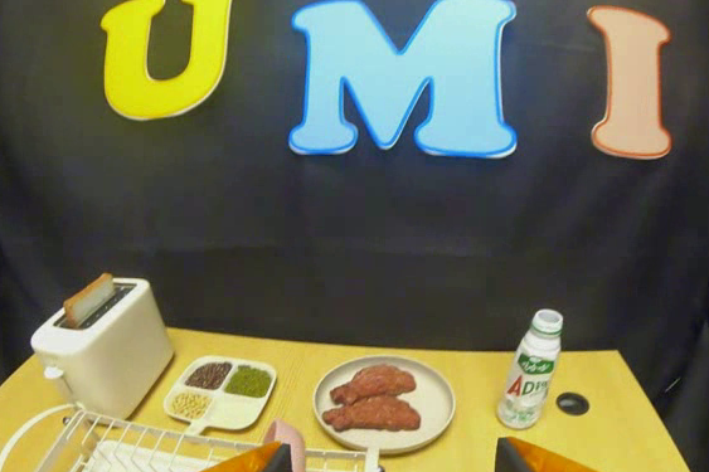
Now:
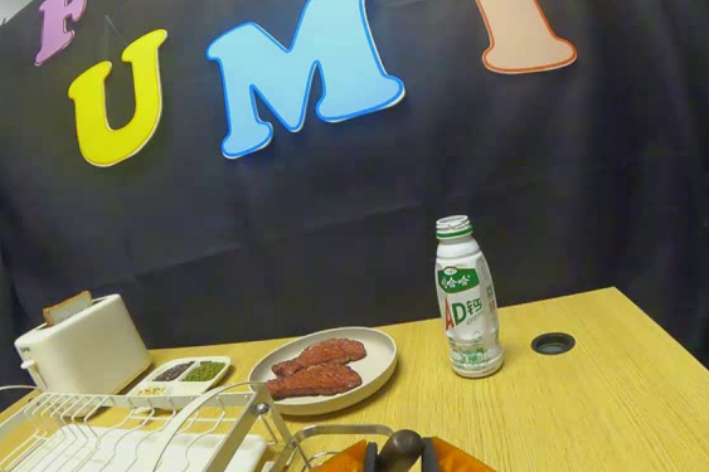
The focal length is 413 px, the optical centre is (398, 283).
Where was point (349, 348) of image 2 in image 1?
[401, 379]
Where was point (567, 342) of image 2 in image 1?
[583, 404]
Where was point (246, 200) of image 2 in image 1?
[302, 200]
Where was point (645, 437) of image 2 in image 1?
out of view
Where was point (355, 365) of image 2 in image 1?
[411, 401]
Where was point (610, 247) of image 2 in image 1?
[621, 314]
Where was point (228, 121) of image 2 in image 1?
[304, 108]
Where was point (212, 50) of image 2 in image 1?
[300, 18]
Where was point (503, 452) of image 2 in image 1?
out of view
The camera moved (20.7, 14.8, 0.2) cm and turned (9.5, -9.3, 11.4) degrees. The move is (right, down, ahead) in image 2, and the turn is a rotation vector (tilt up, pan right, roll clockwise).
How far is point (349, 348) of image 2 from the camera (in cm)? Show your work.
In image 1: (401, 379)
Lens distortion: too large to triangulate
Depth ≈ 56.1 cm
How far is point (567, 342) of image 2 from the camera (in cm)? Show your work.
In image 1: (583, 404)
Lens distortion: too large to triangulate
Depth ≈ 48.1 cm
